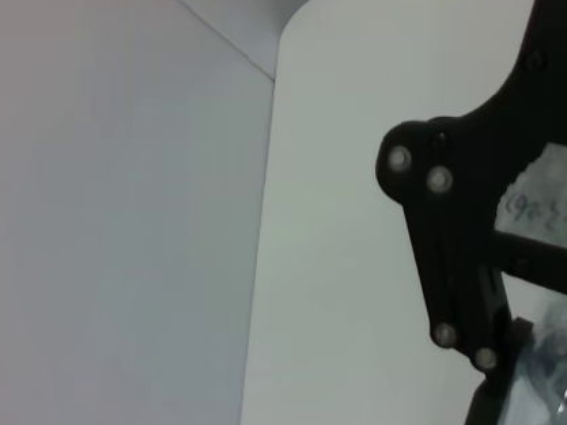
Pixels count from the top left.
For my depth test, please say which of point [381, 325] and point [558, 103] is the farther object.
point [381, 325]
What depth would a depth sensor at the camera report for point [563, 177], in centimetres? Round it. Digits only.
14
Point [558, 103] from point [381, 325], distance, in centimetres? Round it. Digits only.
32
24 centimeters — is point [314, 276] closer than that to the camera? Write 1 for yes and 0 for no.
0
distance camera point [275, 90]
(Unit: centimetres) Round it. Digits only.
68
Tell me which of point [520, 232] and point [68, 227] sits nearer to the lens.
point [520, 232]
